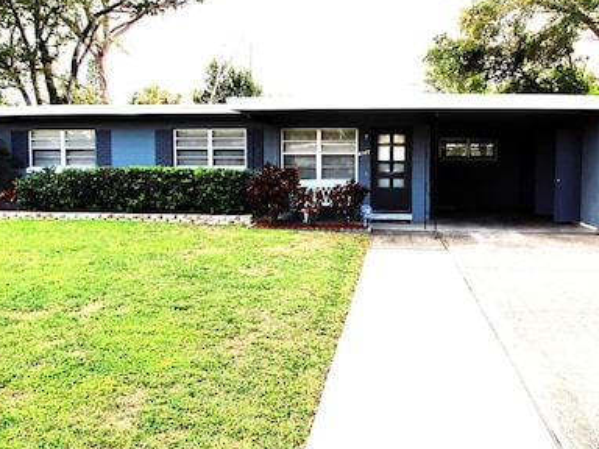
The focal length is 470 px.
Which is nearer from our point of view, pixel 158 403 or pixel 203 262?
pixel 158 403

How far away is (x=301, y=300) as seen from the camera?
4.71 metres

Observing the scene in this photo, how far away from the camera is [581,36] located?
1590 cm

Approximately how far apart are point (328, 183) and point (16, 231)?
19.3 feet

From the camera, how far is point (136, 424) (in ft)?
8.61

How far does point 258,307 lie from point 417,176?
6.69 meters

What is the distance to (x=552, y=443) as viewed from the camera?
240 centimetres

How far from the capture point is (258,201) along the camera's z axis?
9469 mm

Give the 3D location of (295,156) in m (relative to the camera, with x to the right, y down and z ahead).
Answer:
(-0.06, -1.57, 10.73)

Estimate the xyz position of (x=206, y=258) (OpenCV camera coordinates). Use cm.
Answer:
(-121, 43, 648)

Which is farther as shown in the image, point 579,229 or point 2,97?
point 2,97

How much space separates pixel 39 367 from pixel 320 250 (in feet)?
14.2

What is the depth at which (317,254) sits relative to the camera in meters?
6.78

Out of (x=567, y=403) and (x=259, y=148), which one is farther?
(x=259, y=148)

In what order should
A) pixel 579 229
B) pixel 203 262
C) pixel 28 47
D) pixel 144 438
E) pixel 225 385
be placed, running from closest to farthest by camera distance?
pixel 144 438 → pixel 225 385 → pixel 203 262 → pixel 579 229 → pixel 28 47

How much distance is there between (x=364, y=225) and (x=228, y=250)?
10.8ft

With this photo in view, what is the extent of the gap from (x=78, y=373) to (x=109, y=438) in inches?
33.7

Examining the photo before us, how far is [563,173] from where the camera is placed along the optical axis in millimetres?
9906

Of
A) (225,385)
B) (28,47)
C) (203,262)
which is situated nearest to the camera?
(225,385)

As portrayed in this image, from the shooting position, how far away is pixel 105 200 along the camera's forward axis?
34.3 ft

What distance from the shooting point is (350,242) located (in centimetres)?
787

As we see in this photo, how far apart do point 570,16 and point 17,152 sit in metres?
16.4

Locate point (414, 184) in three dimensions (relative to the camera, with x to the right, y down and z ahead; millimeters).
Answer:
(2550, -892, 10236)
